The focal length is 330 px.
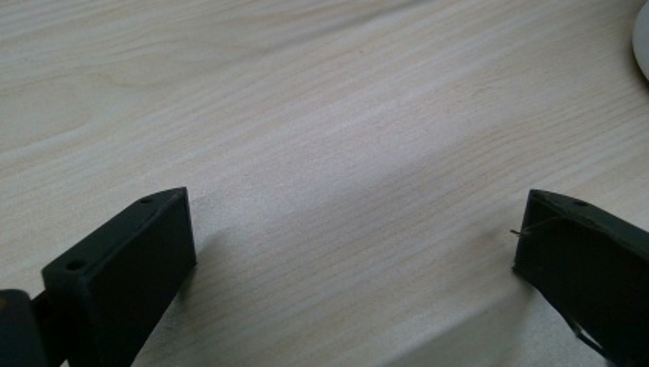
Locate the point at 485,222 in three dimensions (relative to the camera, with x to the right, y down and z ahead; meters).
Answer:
(0.051, 0.012, 0.102)

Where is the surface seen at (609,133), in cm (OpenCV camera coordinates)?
(10.2, -1.7, 11.7)

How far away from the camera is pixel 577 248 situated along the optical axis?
0.07 metres

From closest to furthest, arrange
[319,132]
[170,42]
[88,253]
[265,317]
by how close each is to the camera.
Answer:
[88,253]
[265,317]
[319,132]
[170,42]

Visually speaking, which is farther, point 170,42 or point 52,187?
point 170,42

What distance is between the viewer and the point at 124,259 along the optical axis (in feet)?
0.20

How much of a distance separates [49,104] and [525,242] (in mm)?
166

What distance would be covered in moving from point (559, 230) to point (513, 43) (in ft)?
0.32

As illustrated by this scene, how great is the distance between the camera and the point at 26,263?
0.323ft

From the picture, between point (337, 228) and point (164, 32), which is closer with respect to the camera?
point (337, 228)

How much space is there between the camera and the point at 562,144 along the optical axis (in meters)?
0.12

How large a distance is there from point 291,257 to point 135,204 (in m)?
0.04

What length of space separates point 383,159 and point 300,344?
0.06 metres

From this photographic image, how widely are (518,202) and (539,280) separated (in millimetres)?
30

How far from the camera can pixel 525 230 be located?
0.270 feet

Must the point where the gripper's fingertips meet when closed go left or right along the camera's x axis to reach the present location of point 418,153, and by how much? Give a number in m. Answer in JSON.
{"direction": "right", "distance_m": 0.022}

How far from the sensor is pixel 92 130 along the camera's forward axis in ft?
0.39

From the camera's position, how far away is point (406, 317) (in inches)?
3.57

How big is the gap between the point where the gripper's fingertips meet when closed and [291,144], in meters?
0.03

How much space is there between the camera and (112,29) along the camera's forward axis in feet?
0.47

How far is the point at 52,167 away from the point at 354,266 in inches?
4.22

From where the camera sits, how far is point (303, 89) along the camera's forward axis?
12.6 centimetres

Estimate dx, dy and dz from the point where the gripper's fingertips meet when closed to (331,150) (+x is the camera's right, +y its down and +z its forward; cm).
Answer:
(-0.8, -1.8, 0.2)

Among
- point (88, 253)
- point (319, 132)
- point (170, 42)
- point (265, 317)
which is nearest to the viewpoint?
point (88, 253)

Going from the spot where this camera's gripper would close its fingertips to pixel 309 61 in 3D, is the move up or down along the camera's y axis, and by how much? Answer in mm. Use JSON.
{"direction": "up", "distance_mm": 55}

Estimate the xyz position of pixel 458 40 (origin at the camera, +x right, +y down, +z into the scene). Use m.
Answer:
(0.057, -0.060, 0.138)

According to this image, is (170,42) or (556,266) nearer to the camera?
(556,266)
